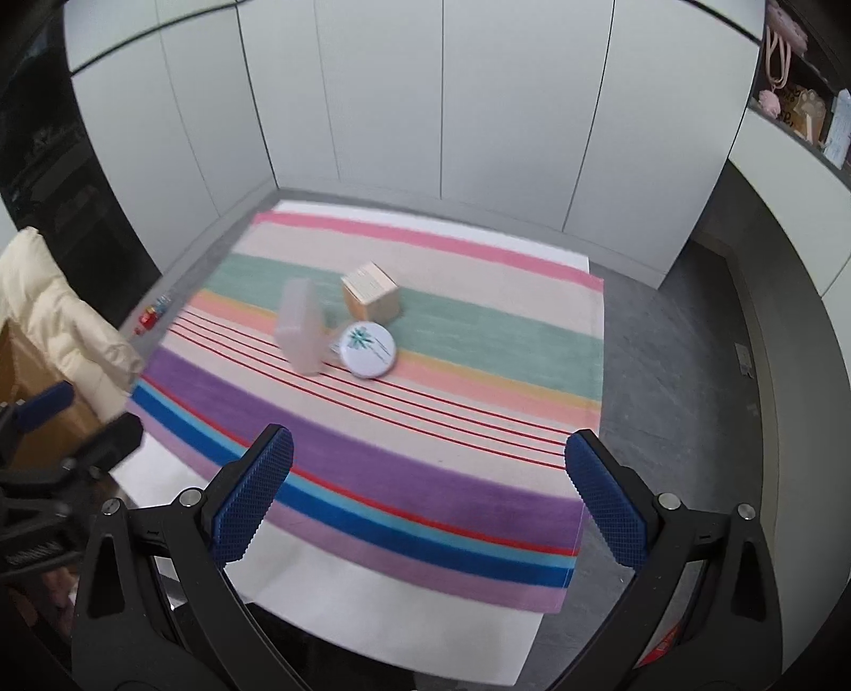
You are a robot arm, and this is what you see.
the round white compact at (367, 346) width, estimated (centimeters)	5.7
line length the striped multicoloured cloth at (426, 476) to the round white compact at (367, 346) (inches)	5.4
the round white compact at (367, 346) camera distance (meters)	0.319
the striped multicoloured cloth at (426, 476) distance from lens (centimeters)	27.2
